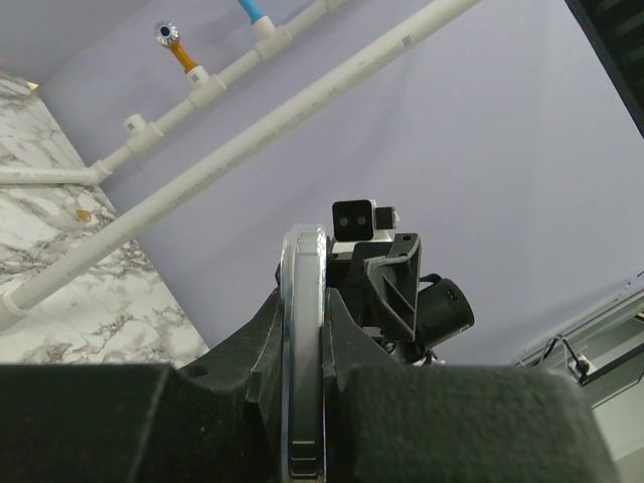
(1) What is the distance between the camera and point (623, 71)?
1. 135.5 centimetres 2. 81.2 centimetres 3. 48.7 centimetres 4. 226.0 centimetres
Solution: 4
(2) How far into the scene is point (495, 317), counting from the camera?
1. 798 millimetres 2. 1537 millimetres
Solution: 1
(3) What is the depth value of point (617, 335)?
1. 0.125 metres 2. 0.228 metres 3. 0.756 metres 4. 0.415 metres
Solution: 3
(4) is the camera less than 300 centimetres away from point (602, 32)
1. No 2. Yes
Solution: 2
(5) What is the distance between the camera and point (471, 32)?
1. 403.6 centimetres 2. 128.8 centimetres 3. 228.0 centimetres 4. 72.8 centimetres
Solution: 4
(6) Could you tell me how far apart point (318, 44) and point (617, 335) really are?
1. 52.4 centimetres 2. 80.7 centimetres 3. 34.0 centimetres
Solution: 2
